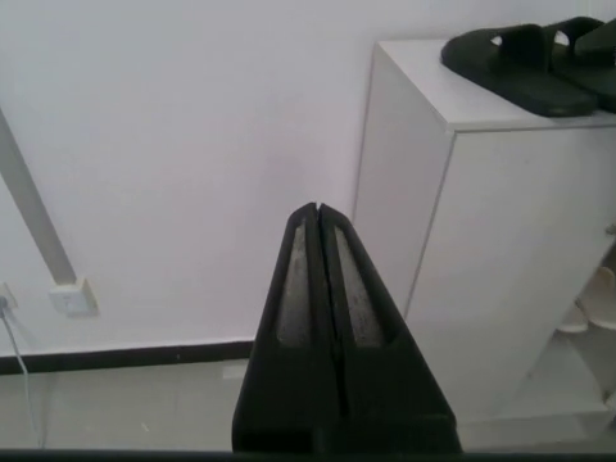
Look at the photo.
Looking through the camera, the spot at (415, 80) is about 42.6 cm away.
Along the camera's viewing axis, the spot at (146, 282) is 76.9 cm out.
Of the spot at (576, 327) and the spot at (564, 128), the camera is farther from the spot at (576, 327).
A string stretched from the spot at (564, 128) to the spot at (576, 327) would measure 42.8 cm.
